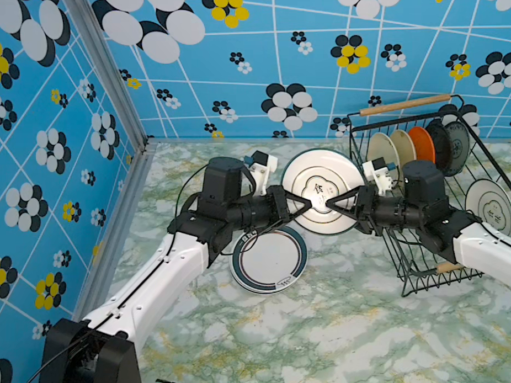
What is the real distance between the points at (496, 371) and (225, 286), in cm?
60.1
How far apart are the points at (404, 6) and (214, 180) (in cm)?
63.0
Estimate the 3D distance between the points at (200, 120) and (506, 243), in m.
0.920
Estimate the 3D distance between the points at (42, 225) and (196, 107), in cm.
50.6
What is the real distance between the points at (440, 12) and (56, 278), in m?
1.057
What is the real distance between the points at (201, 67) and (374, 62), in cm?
45.9
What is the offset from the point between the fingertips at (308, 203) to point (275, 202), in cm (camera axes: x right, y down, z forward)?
-5.7, -0.8, -9.2
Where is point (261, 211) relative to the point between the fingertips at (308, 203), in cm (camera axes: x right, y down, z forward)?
-8.1, 0.8, -8.7
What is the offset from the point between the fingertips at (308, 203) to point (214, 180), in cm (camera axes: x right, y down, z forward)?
-14.6, -4.8, -16.5
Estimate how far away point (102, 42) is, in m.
0.995
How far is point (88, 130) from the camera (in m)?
1.007
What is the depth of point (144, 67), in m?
1.070
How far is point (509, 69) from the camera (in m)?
1.080
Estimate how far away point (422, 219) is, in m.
0.677
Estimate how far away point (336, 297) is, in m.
0.923
